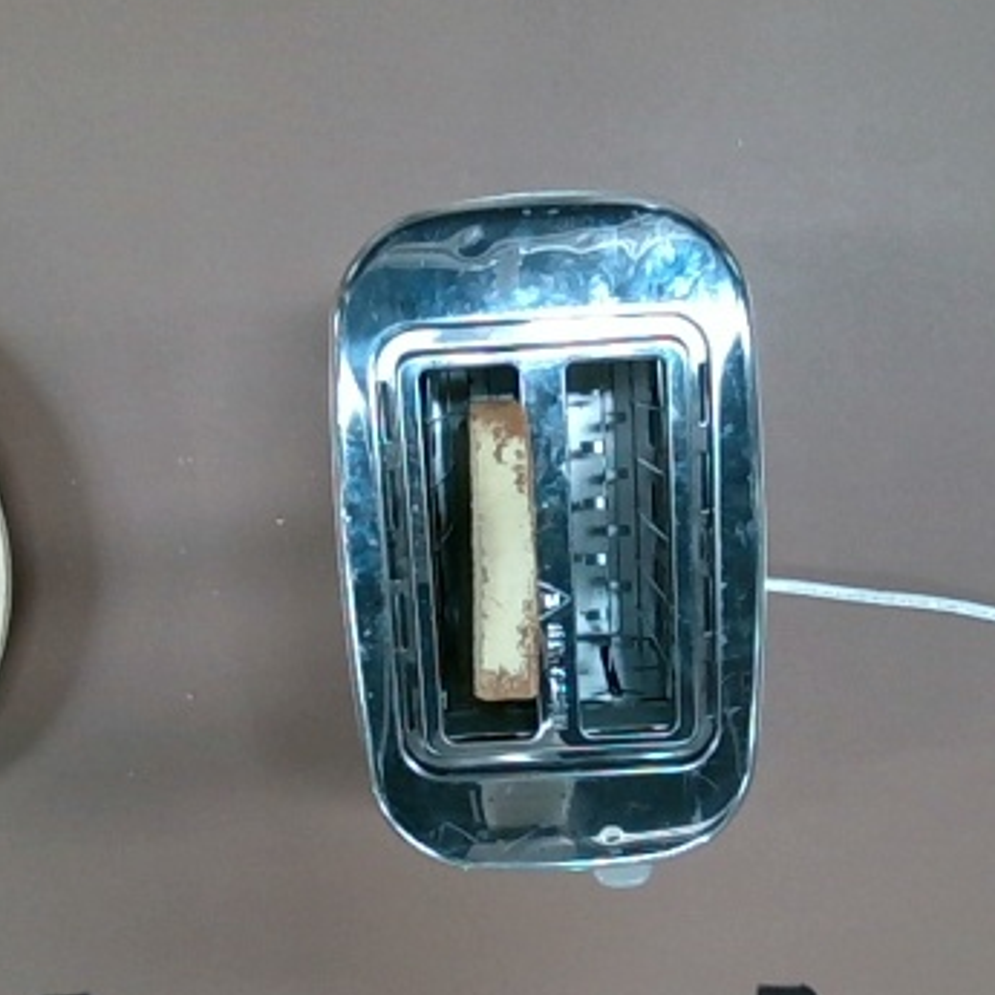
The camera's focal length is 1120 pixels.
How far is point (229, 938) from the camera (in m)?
0.64
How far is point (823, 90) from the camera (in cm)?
54.0
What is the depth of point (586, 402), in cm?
49.3
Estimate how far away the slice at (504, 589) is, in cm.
38.4
